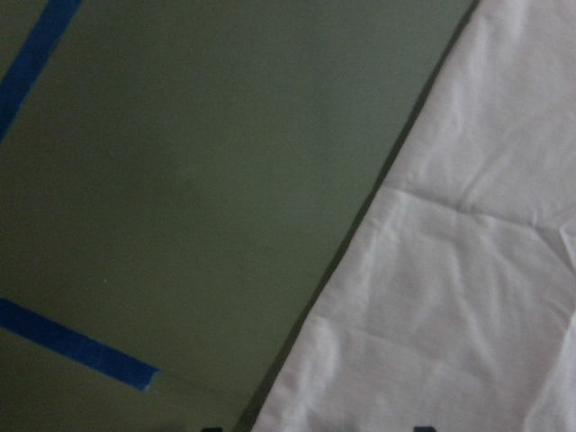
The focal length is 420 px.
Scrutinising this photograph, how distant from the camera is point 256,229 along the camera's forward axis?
0.164m

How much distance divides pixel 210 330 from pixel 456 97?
138mm

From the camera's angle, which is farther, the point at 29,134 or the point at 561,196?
the point at 561,196

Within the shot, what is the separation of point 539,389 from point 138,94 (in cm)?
20.5

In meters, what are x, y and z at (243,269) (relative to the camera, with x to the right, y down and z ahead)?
(-0.018, 0.020, 0.164)

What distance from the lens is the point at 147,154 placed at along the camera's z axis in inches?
6.24

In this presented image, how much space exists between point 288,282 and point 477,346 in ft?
0.280

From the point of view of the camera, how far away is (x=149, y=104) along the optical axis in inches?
6.23

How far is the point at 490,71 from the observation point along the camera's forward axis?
0.581 feet

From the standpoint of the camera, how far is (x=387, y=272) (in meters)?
0.172

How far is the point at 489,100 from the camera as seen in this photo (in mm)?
177

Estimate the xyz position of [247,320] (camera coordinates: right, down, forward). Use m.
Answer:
(-0.016, 0.040, 0.164)

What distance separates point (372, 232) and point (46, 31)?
0.476 ft

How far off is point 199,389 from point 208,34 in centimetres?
13.7

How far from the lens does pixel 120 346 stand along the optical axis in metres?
0.158

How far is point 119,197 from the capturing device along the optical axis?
0.516 ft

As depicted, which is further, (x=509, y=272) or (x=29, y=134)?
(x=509, y=272)

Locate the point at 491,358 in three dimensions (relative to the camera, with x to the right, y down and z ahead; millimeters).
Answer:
(86, 59, 177)

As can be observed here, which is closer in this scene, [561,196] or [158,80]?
[158,80]

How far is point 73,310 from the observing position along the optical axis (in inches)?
6.11

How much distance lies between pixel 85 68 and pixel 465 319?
0.181 meters
